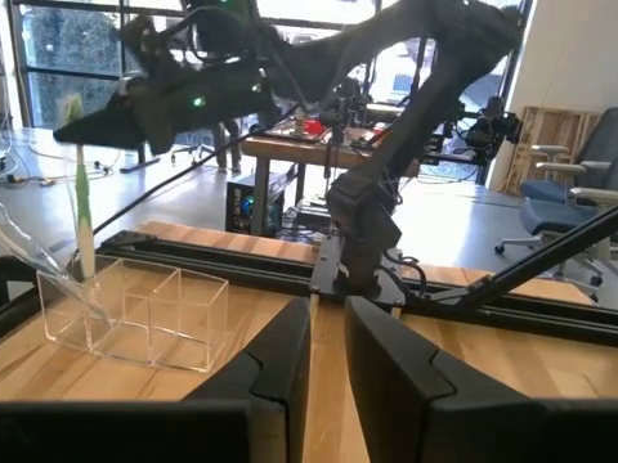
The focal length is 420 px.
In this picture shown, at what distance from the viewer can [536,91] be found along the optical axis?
3898 mm

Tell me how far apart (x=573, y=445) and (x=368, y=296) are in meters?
0.518

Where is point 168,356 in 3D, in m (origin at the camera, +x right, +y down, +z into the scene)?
(-0.146, 0.129, 0.422)

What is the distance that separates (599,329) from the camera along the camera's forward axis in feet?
1.773

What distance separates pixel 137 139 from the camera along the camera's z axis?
0.388 meters

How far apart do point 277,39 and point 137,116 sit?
15.5 centimetres

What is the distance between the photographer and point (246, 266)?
62.4cm

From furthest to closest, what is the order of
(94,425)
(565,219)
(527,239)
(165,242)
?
1. (527,239)
2. (565,219)
3. (165,242)
4. (94,425)

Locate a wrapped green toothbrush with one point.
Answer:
(84,211)

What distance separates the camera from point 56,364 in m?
0.391

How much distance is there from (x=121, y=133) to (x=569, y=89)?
14.599ft

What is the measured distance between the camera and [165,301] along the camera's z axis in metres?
0.517

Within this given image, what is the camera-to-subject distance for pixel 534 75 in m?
3.851

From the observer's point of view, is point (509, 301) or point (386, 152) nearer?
point (386, 152)

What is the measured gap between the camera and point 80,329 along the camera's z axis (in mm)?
424

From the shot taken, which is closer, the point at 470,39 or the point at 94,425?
the point at 94,425

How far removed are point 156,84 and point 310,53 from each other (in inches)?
6.18

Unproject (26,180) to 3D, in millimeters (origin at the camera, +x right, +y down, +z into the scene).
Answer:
(-2482, -447, 3533)
